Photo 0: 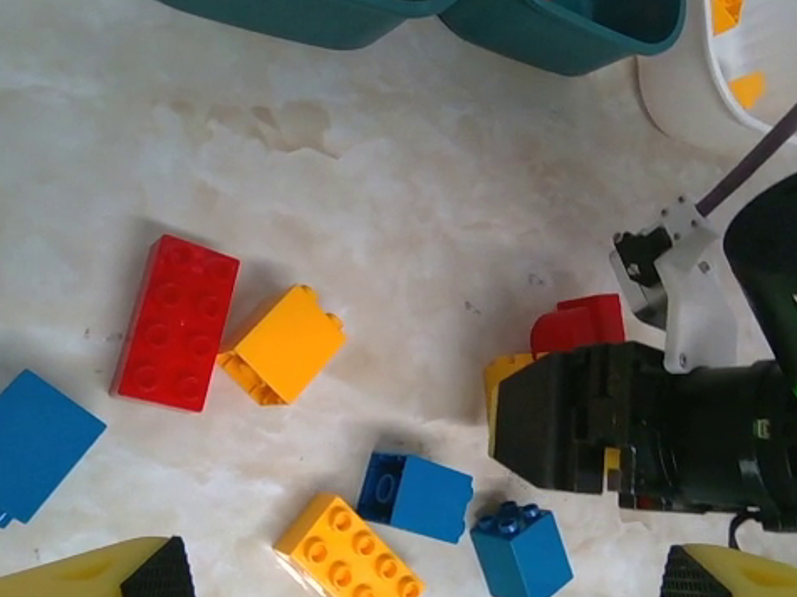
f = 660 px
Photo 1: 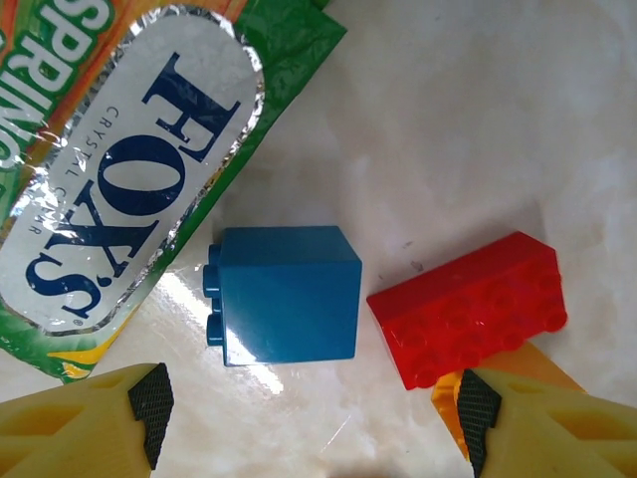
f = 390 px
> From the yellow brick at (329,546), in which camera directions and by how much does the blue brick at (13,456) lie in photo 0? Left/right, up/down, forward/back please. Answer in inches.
left: 3.5 in, then up: 2.0 in, then back: 2.8 in
